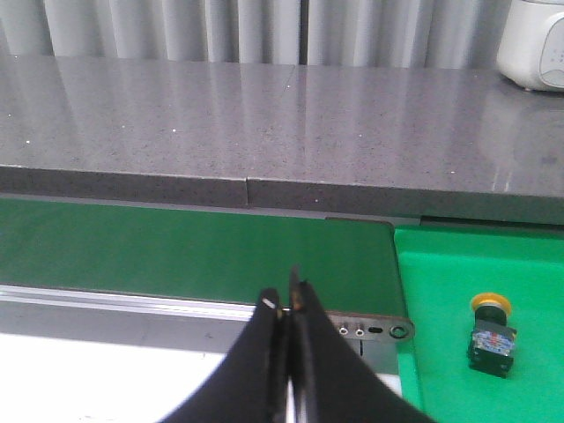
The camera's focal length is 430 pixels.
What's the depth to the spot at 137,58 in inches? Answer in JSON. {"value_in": 45.5}
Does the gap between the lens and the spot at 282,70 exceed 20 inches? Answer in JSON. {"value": true}
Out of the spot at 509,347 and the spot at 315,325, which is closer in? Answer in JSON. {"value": "spot at 315,325"}
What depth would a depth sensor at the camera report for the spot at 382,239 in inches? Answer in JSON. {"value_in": 18.8}
